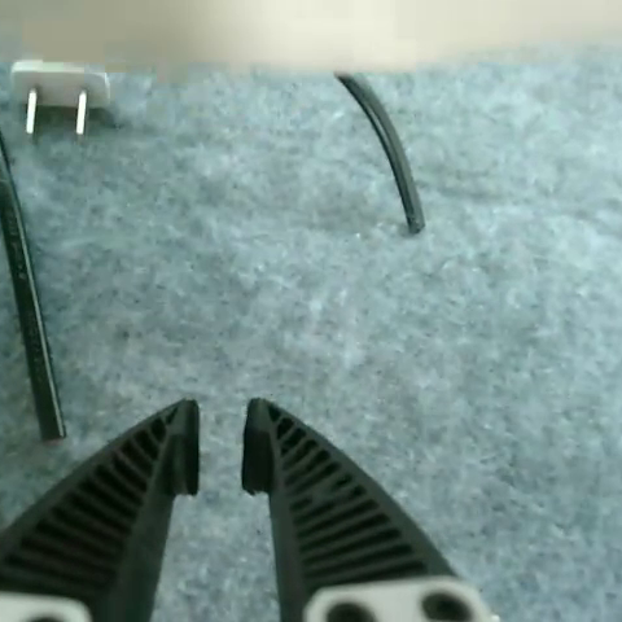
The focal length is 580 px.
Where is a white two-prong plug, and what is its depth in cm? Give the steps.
Position in the image: (40, 83)
Edge pixels: (14, 97), (109, 97)
Size in pixels = 109 - 14 = 95 px
True size ≈ 2.5 cm
Distance = focal length * true size / size in pixels = 580 * 2.5 / 95 = 15.3 cm
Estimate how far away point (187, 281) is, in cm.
14.9
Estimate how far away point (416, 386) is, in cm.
15.3
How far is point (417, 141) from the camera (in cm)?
17.3
